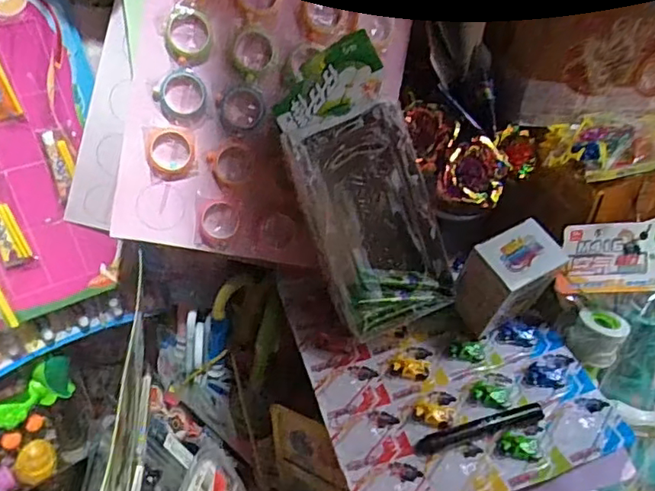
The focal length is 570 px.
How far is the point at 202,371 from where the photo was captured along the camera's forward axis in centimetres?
76.6

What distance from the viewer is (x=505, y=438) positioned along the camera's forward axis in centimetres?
56.1

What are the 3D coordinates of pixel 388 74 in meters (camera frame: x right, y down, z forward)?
(0.070, -0.195, 0.648)

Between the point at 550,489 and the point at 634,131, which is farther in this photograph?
the point at 634,131

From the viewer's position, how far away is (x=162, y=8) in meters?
0.575

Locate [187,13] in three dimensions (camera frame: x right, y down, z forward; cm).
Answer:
(-14.4, -23.8, 58.2)

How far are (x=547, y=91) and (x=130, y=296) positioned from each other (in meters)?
0.559

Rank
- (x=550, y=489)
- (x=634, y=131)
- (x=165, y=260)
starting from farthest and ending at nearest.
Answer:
1. (x=165, y=260)
2. (x=634, y=131)
3. (x=550, y=489)

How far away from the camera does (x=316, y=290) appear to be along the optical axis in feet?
2.165

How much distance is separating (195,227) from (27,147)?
19.7 centimetres

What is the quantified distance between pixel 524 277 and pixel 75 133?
500mm

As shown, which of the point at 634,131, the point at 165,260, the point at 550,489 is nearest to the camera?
the point at 550,489

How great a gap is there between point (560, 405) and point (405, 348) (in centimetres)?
16.8

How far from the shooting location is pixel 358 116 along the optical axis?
1.822ft

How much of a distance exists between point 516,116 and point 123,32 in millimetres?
441

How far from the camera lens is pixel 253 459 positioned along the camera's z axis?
72.4 centimetres

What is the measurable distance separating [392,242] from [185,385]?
0.379m

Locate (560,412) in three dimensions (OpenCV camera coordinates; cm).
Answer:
(23.8, 17.1, 57.9)

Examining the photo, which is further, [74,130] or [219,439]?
[219,439]

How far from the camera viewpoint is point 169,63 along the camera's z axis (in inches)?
23.16

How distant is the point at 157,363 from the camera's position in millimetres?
813

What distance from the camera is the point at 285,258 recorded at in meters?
0.646

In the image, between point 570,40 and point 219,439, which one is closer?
point 570,40
